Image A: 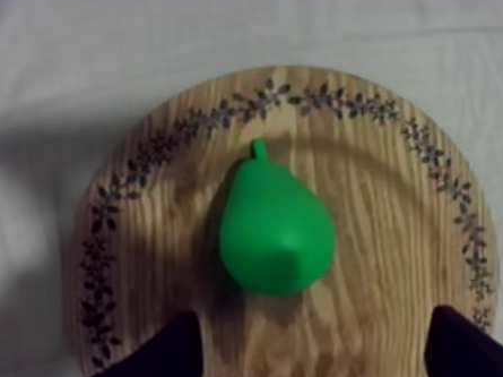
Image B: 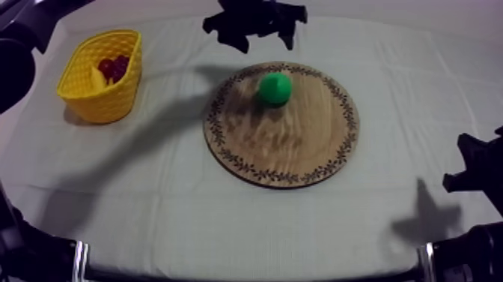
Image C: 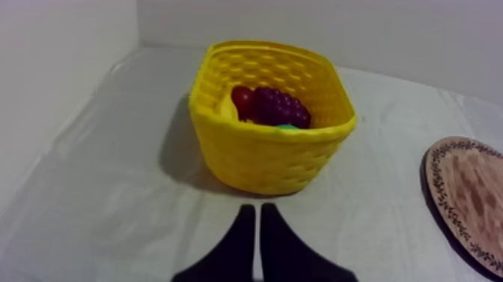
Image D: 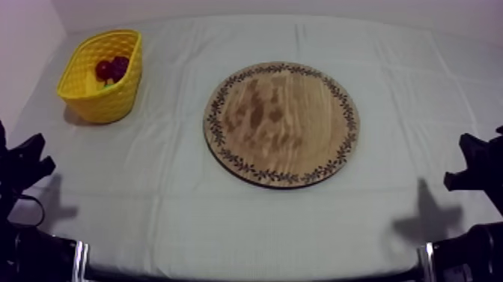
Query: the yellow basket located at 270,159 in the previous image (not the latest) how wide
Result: 17.6 cm
